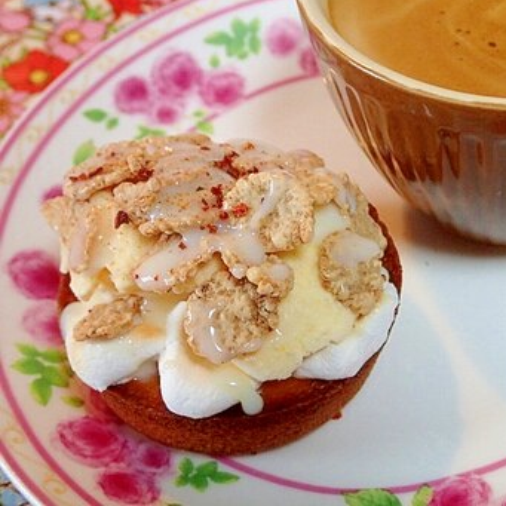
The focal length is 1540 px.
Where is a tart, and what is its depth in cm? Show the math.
Location: (221, 290)
Edge pixels: (43, 212), (379, 352)
Span in pixels = sqrt((379 - 43)^2 + (352 - 212)^2) = 364 px
True span: about 7.2 cm
Distance from the camera = focal length * true span / span in pixels = 1540 * 7.2 / 364 = 30.5 cm
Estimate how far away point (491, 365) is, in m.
0.33
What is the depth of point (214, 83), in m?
0.39
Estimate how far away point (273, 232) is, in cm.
30.2
